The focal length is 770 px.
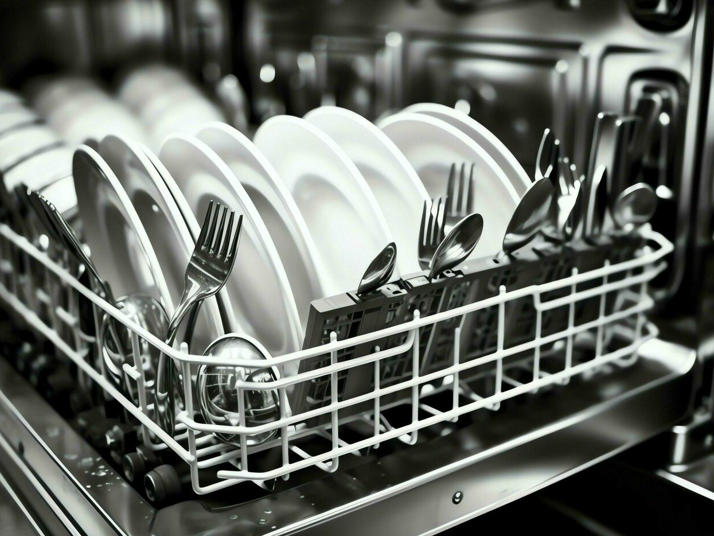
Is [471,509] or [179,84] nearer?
[471,509]

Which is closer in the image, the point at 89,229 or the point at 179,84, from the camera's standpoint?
the point at 89,229

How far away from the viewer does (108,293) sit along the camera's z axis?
0.64 metres

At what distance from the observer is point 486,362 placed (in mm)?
624

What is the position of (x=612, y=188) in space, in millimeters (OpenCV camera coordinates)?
(264, -82, 791)

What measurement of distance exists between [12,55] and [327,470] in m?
1.10

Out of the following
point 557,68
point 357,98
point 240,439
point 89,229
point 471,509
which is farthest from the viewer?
point 357,98

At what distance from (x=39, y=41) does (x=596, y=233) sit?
1.10 m

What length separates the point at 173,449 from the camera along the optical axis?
0.55 metres

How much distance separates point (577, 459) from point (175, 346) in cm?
38

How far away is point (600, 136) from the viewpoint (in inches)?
30.6

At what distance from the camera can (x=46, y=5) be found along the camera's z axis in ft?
4.54

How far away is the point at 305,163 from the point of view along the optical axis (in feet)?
2.46

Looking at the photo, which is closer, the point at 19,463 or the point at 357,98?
the point at 19,463

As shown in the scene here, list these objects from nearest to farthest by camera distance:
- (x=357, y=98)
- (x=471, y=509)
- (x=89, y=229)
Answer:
(x=471, y=509) → (x=89, y=229) → (x=357, y=98)

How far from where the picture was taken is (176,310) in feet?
1.93

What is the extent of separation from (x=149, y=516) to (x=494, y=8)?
2.38 feet

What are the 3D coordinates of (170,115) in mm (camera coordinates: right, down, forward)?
(-328, -267, 1359)

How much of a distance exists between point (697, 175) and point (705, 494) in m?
0.32

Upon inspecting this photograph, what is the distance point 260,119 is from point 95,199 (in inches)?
34.4

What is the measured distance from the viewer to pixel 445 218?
2.43ft

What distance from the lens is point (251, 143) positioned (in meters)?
0.69

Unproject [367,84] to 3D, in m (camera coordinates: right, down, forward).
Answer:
(0.02, -0.31, 1.30)
